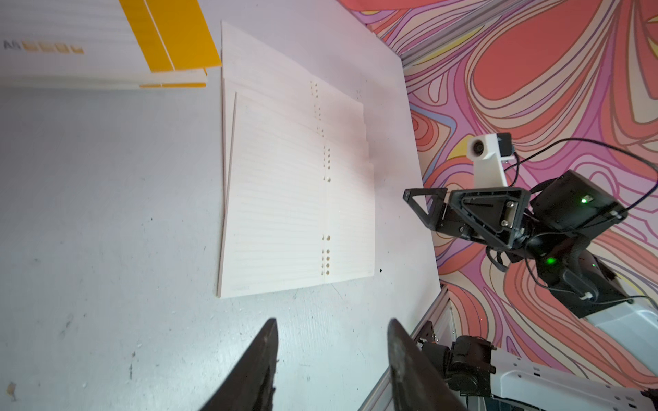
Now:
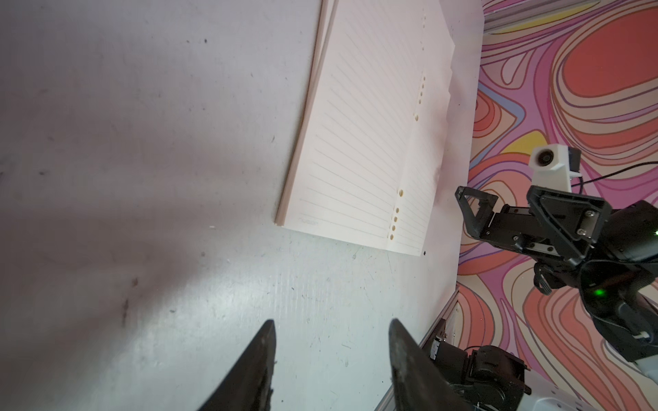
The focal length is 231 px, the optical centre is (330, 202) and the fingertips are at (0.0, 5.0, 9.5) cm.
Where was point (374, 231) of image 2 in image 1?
[305, 274]
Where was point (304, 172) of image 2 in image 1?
[231, 258]
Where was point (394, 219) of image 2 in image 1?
[326, 258]
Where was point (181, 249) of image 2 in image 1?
[156, 330]
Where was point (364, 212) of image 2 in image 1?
[291, 265]
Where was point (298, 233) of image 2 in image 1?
[235, 297]
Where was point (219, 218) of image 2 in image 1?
[176, 306]
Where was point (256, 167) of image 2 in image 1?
[196, 268]
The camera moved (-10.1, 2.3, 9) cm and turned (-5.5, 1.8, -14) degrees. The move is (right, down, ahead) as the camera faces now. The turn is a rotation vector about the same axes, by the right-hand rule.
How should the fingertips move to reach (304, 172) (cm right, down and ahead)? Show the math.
Same point in image 1: (231, 258)
Lens distortion: small
Without the rotation = (231, 258) rotated by (5.5, -1.8, 14) degrees = (216, 210)
Disparity in x = 216 - 304 = -88 px
Pixels from centre = 216 - 330 = -114 px
Depth = (focal length · move right - pixels from centre · move ahead) / disparity = (231 · (-10.1) - (-114) · 9) / (-88) = (-2333.1 - (-1026)) / (-88) = -1307.1 / (-88) = 14.9 cm
Right of the camera = (x - centre x) · depth / focal length = (304 - 330) · 14.9 / 231 = -1.7 cm
Down from the camera = (y - centre y) · depth / focal length = (172 - 202) · 14.9 / 231 = -1.9 cm
From the fingertips = (right, down, depth) - fingertips = (-1.7, -1.9, 14.9) - (0.0, 5.0, 9.5) = (-1.7, -6.9, 5.4) cm
Is that point where the fingertips would close? no
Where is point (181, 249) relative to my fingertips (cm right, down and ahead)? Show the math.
Same point in image 1: (156, 330)
Lens distortion: small
Without the rotation = (156, 330) rotated by (5.5, -1.8, 14) degrees = (128, 260)
Disparity in x = 128 - 181 = -53 px
Pixels from centre = 128 - 330 = -202 px
Depth = (focal length · move right - pixels from centre · move ahead) / disparity = (231 · (-10.1) - (-202) · 9) / (-53) = (-2333.1 - (-1818)) / (-53) = -515.1 / (-53) = 9.7 cm
Right of the camera ≈ -6.3 cm
Down from the camera ≈ 1.8 cm
From the fingertips = (right, down, depth) - fingertips = (-6.3, 1.8, 9.7) - (0.0, 5.0, 9.5) = (-6.3, -3.2, 0.2) cm
Is that point where the fingertips would close? no
